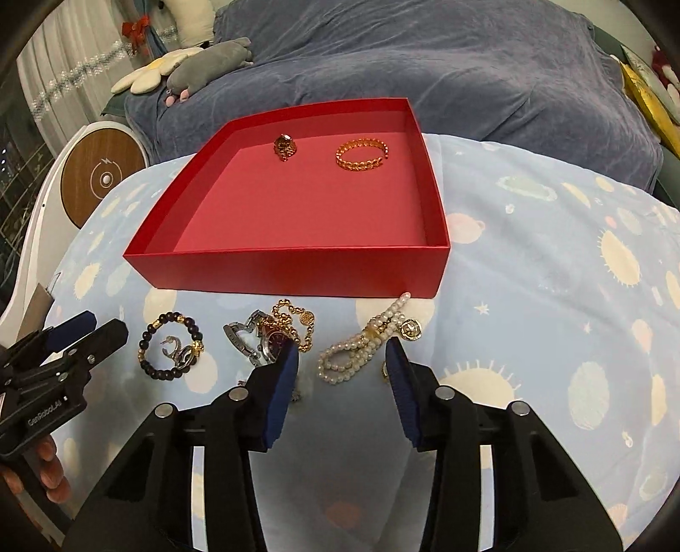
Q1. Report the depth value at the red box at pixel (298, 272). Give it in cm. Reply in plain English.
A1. The red box at pixel (298, 272) sits 15.4 centimeters from the camera.

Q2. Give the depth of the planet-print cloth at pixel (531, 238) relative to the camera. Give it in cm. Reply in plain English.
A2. The planet-print cloth at pixel (531, 238) appears at a camera distance of 17.0 centimeters.

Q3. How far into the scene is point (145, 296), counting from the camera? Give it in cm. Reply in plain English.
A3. Point (145, 296) sits 20.1 centimeters from the camera.

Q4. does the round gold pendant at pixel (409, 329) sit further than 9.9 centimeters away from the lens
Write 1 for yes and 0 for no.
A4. 1

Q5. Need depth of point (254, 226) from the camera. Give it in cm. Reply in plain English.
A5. The scene depth at point (254, 226) is 22.5 centimeters.

